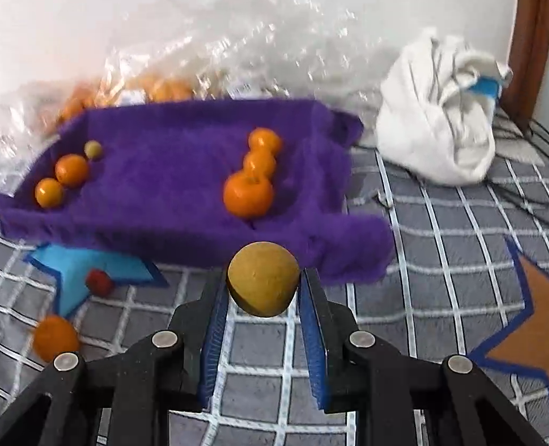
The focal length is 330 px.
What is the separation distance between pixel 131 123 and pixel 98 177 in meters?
0.096

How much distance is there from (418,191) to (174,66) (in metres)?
0.386

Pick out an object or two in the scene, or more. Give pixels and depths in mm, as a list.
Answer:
- towel [177,173]: 335 mm
- round yellow-brown fruit [263,278]: 111 mm
- orange [55,338]: 191 mm
- white cloth [437,125]: 266 mm

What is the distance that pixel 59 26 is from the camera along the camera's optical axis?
0.424 meters

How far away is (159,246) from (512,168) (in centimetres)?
38.7

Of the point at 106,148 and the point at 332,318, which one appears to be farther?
the point at 106,148

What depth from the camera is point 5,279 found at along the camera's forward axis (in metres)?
0.250

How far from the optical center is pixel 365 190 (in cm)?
30.0

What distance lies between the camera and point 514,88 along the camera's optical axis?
1.403ft

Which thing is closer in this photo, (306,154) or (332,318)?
(332,318)

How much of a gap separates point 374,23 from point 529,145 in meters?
0.298

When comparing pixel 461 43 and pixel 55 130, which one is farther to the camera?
pixel 55 130

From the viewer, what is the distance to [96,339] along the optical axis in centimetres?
21.7

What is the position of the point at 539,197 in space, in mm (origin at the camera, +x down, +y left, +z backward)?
(-20, -299, -279)

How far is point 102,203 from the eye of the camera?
312mm

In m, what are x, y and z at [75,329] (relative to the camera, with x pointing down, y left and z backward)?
(0.087, 0.154, -0.213)

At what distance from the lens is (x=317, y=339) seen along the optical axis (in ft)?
0.270

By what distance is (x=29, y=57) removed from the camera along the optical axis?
0.463m
